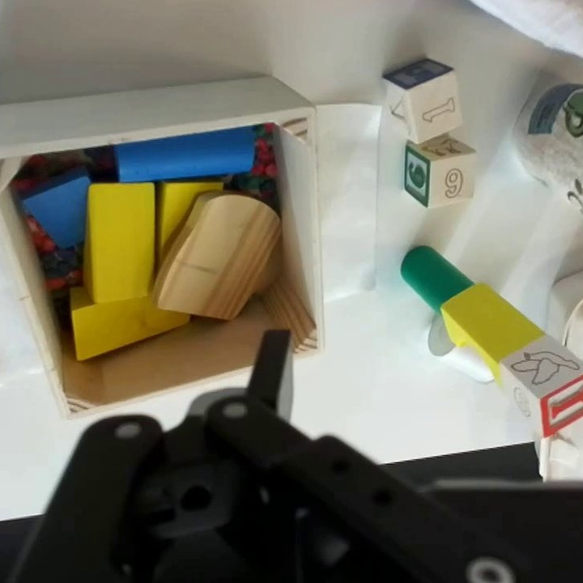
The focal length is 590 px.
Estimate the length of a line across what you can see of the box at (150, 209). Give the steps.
Real size ≈ 14.1 cm
Edge pixels: (137, 91), (170, 389)
Size in pixels = sqrt((170 - 137)^2 + (389 - 91)^2) = 300 px
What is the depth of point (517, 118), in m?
0.365
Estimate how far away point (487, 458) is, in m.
0.550
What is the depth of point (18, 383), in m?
0.329
